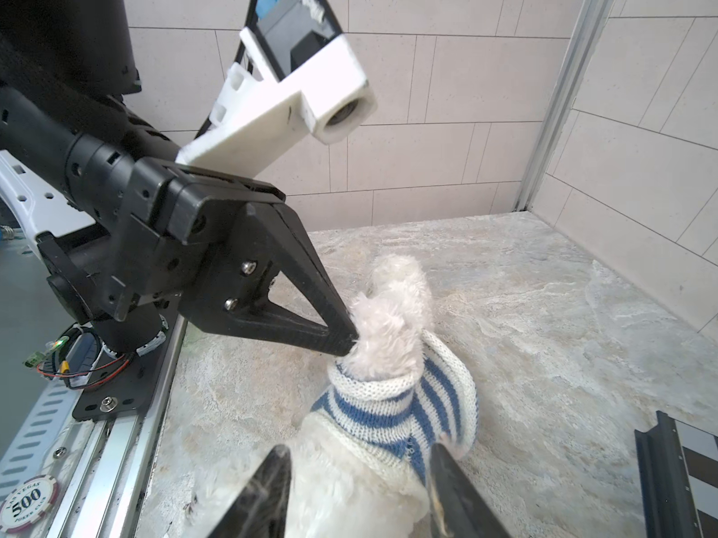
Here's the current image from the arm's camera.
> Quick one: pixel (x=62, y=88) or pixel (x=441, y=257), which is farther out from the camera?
Pixel (x=441, y=257), it's more distant.
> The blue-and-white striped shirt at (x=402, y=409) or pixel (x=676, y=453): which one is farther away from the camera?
pixel (x=676, y=453)
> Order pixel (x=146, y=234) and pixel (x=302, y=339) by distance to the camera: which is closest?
Looks like pixel (x=146, y=234).
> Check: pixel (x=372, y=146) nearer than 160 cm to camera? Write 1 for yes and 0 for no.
1
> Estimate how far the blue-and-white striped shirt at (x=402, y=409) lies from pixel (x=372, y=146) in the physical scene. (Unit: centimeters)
That's roughly 56.7 cm.
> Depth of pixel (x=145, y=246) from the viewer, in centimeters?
About 11.4 cm from the camera.
